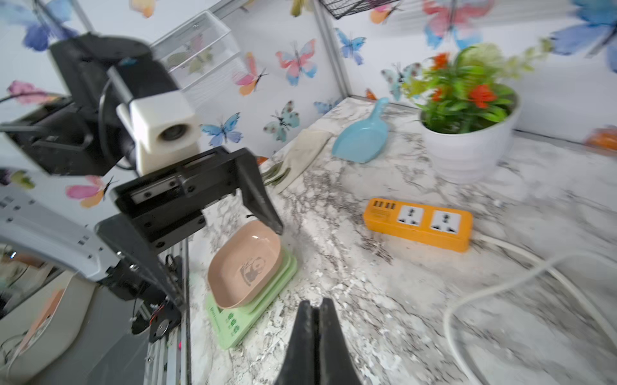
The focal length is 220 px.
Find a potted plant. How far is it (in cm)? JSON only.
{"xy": [470, 114], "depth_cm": 30.4}
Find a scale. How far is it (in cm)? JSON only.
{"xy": [232, 321], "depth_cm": 37.6}
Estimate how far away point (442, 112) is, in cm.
30.4
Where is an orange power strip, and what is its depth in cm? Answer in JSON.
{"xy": [435, 226], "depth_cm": 32.0}
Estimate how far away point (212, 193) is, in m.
0.209
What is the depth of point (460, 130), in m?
0.321
